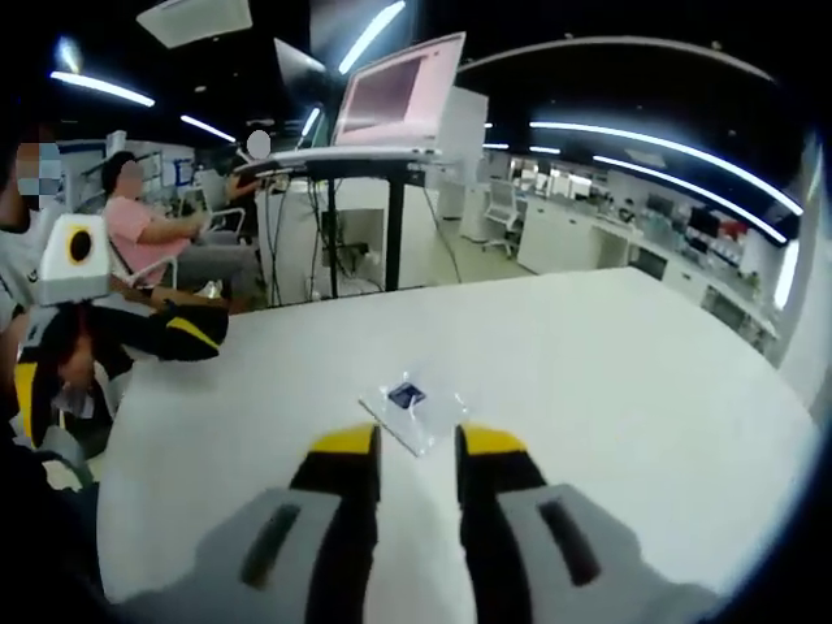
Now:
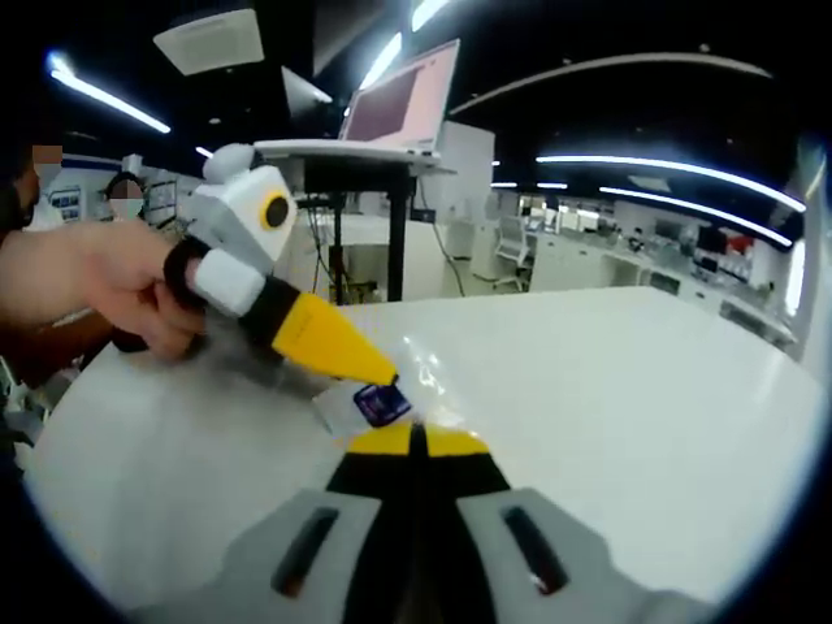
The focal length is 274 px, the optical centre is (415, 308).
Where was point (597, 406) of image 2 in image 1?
[561, 391]
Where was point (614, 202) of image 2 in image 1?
[607, 171]
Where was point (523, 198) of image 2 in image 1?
[514, 159]
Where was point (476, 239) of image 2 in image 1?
[466, 201]
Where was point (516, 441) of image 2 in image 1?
[499, 415]
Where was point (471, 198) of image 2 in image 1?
[462, 160]
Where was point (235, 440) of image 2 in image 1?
[305, 427]
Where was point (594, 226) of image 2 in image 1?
[586, 193]
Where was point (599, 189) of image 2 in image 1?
[593, 157]
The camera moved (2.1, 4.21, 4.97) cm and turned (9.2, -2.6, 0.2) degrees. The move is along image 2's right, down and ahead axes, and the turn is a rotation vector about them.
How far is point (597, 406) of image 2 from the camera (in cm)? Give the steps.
Match in image 1: (561, 391)
Lens distortion: too large to triangulate
Estimated depth: about 14.2 cm
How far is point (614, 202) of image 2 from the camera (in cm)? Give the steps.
Match in image 1: (607, 171)
Lens distortion: too large to triangulate
Estimated depth: about 373.1 cm
